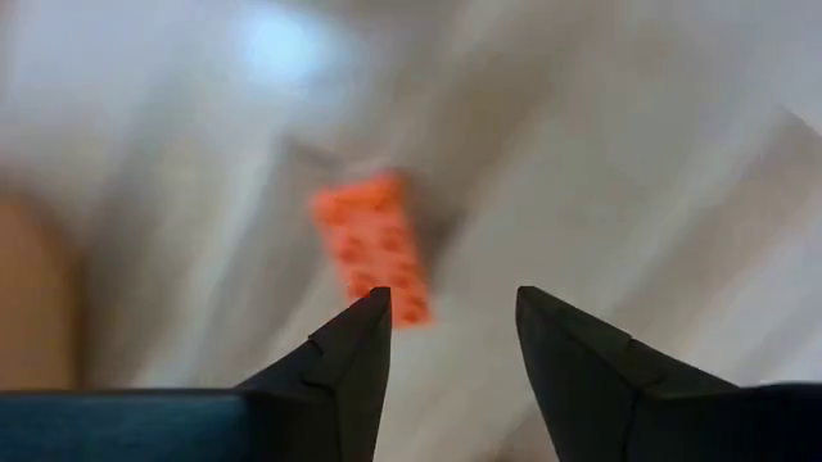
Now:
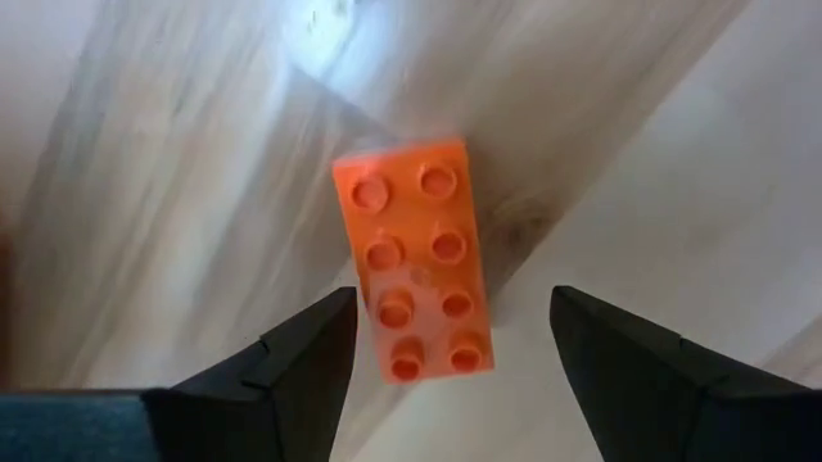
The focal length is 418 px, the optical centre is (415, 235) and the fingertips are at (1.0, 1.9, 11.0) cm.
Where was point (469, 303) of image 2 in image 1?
[412, 278]
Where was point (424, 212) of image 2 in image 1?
[376, 222]
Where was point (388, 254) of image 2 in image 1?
[353, 250]
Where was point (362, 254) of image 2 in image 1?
[335, 251]
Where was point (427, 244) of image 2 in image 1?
[377, 244]
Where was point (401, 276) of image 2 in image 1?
[361, 265]
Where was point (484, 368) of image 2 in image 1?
[425, 322]
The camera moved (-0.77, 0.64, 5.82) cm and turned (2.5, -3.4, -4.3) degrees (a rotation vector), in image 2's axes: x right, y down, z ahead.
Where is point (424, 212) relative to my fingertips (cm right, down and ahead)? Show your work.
Match in image 1: (376, 222)
Lens distortion: small
With the camera's turn undone = (376, 222) rotated by (-2.5, 3.4, 4.3) degrees = (401, 238)
Disparity in y = 238 − 212 = 26 px
Pixels from centre = 238 − 235 = 3 px
Depth = (focal length × move down − pixels from centre × move ahead) ÷ disparity = (418 × 0.64 − 3 × 5.82) ÷ 26 = (267.52 − 17.46) ÷ 26 = 250.06 ÷ 26 = 9.6 cm
Right of the camera = (x − centre x) × depth ÷ focal length = (424 − 415) × 9.6 ÷ 418 = 0.2 cm
Down from the camera = (y − centre y) × depth ÷ focal length = (212 − 235) × 9.6 ÷ 418 = -0.5 cm
From the fingertips = (right, down, depth) − fingertips = (0.2, -0.5, 9.6) − (1.0, 1.9, 11.0) = (-0.8, -2.4, -1.4) cm
If I closed now, would that point be between the fingertips? no
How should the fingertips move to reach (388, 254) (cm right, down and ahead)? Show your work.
Match in image 1: (353, 250)
Lens distortion: small, but the parallax is too slight for a reliable depth
Depth ≈ 10.2 cm
Right of the camera = (x − centre x) × depth ÷ focal length = (388 − 415) × 10.2 ÷ 418 = -0.7 cm
Down from the camera = (y − centre y) × depth ÷ focal length = (254 − 235) × 10.2 ÷ 418 = 0.5 cm
From the fingertips = (right, down, depth) − fingertips = (-0.7, 0.5, 10.2) − (1.0, 1.9, 11.0) = (-1.7, -1.4, -0.8) cm
If I closed now, would that point be between the fingertips? maybe
